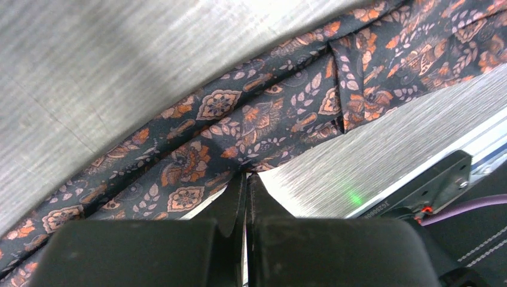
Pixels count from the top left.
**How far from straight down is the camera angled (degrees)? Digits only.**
42

